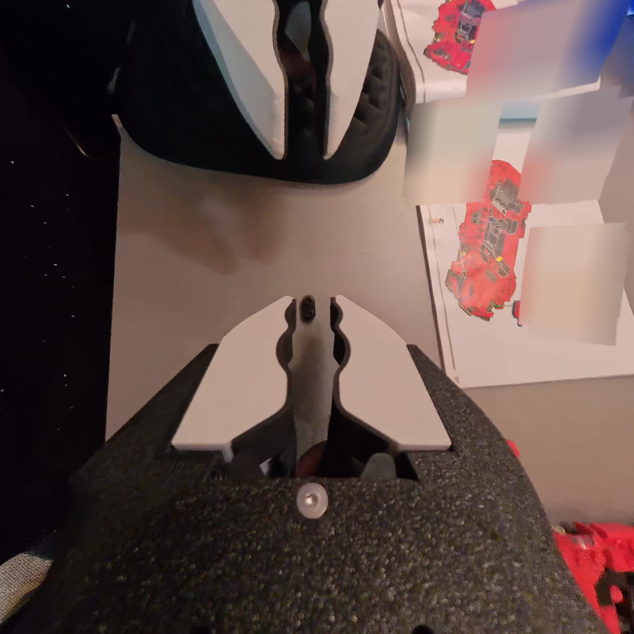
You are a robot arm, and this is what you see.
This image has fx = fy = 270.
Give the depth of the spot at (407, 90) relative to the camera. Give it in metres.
0.183 m
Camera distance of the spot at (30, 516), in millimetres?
188 mm
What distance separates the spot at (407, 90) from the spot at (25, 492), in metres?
0.369 m
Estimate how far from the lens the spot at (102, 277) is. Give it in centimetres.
16.7 cm
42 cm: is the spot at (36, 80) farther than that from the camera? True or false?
False
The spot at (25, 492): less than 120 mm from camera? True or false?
False
